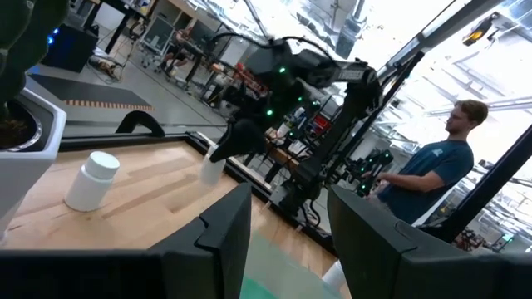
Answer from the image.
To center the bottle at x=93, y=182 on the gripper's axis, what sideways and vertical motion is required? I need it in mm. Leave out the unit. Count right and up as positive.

[-224, -91]

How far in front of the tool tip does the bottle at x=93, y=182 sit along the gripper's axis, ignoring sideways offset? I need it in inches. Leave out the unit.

7.7

